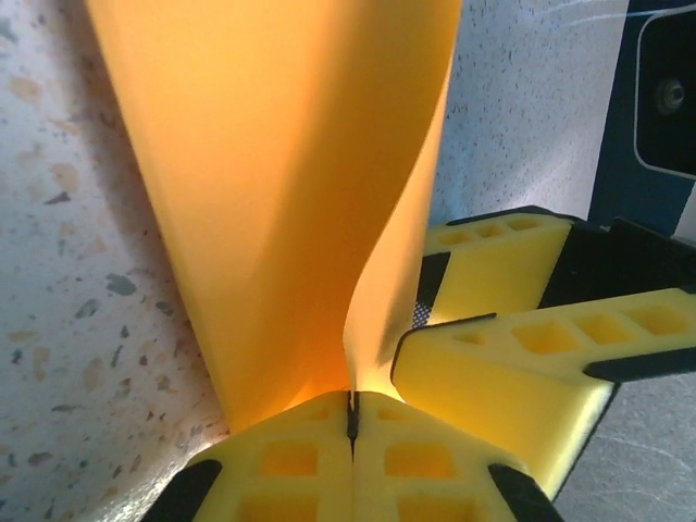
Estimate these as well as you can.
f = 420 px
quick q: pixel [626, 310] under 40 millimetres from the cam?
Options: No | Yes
No
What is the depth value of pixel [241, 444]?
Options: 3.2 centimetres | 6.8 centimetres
6.8 centimetres
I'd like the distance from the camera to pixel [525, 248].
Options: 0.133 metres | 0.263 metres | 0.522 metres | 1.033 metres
0.133 metres
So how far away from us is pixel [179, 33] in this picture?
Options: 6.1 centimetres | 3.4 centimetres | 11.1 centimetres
6.1 centimetres
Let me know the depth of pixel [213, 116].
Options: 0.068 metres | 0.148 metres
0.068 metres
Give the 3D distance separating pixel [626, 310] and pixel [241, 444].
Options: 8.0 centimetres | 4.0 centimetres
8.0 centimetres
